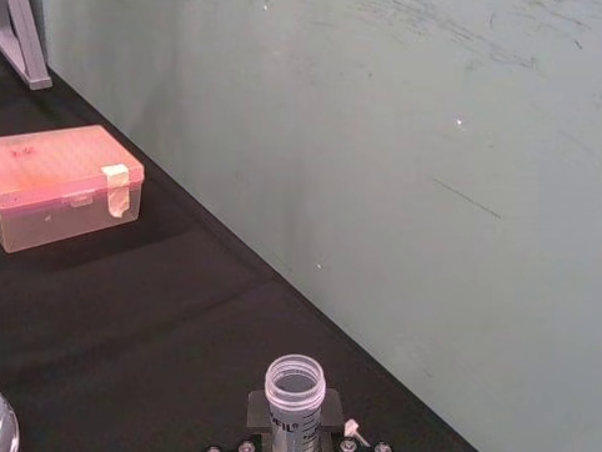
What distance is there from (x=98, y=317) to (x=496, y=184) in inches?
19.92

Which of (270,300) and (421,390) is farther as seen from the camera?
(421,390)

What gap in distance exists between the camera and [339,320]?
2.995ft

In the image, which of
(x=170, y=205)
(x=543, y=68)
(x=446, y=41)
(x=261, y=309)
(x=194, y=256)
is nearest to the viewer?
(x=261, y=309)

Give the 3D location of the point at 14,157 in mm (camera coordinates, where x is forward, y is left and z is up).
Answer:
(366, 221, 53)

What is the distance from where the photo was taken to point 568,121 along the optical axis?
561mm

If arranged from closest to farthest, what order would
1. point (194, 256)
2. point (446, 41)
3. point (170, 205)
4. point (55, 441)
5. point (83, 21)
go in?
point (55, 441) < point (194, 256) < point (170, 205) < point (446, 41) < point (83, 21)

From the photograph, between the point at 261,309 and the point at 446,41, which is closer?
the point at 261,309

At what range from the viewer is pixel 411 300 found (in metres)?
0.78

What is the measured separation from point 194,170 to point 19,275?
773 mm

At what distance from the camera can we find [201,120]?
1024 millimetres

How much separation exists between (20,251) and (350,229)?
0.55 m

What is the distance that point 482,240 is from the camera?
0.67m

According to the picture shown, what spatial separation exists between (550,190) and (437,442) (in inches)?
15.20

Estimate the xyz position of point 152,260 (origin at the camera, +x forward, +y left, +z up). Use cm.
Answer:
(39.3, 12.0, -2.8)

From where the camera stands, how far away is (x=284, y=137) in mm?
873

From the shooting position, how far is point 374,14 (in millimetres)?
688

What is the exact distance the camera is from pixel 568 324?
62.3cm

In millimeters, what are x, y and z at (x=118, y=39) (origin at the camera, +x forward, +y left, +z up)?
(1167, 443, 453)

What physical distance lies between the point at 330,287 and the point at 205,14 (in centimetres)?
56.5

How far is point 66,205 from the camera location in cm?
36.6

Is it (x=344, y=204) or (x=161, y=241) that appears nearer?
(x=161, y=241)

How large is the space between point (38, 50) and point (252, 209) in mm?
511
